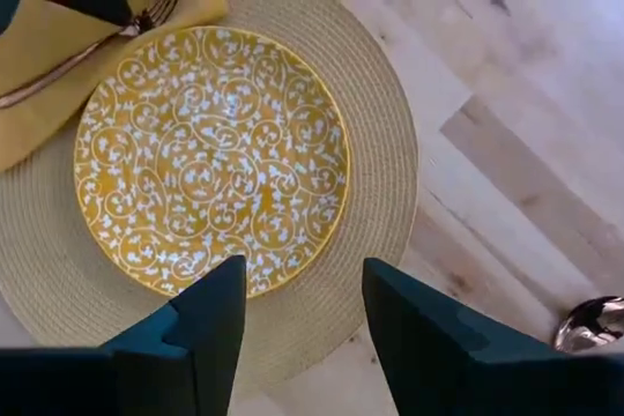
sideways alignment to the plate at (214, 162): left 0.058 metres
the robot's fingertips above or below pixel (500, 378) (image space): above
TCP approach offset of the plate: 0.214 metres
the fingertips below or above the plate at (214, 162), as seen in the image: below
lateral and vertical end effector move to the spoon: right 0.269 metres, down 0.149 metres
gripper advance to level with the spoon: 0.168 metres
